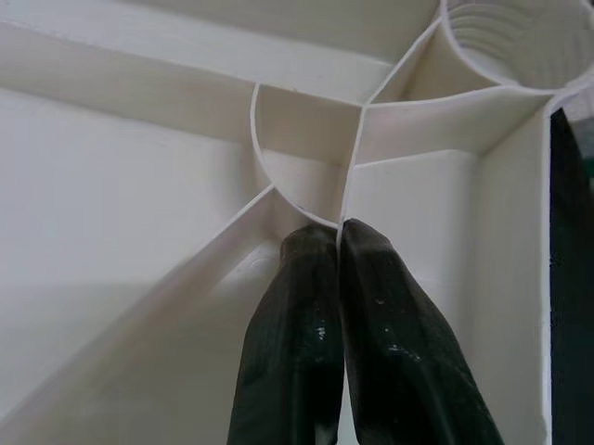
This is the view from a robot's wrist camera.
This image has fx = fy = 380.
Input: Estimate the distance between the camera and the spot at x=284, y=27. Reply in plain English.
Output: Approximately 5.5 inches.
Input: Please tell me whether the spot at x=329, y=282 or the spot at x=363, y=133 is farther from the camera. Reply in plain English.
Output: The spot at x=363, y=133 is the farther one.
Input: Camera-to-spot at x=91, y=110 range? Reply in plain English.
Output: Depth: 5.2 inches.
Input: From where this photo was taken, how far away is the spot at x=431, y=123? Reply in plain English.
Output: The spot at x=431, y=123 sits about 4.4 inches away.
